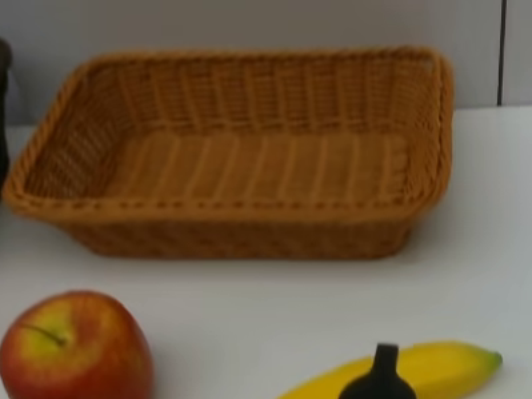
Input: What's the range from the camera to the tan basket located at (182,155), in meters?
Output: 0.663 meters
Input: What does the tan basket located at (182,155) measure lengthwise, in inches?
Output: 11.6 inches
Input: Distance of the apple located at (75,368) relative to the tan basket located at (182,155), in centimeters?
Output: 27.8 centimeters
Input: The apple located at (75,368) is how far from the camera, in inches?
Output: 17.1 inches
